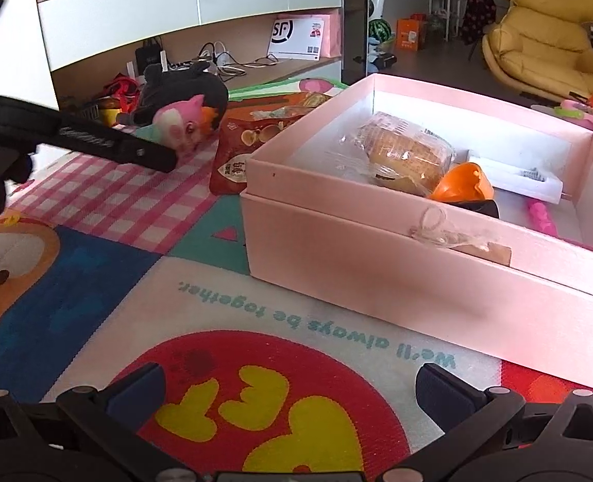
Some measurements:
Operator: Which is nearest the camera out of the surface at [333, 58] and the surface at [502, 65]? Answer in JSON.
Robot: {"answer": "surface at [502, 65]"}
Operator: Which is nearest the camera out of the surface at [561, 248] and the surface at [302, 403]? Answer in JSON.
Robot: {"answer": "surface at [561, 248]"}
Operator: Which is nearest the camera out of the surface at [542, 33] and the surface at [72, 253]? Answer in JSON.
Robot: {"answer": "surface at [72, 253]"}
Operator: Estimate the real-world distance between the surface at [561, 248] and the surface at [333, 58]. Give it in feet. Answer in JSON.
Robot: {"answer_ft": 7.1}
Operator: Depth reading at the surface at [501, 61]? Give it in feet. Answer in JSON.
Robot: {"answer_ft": 4.8}
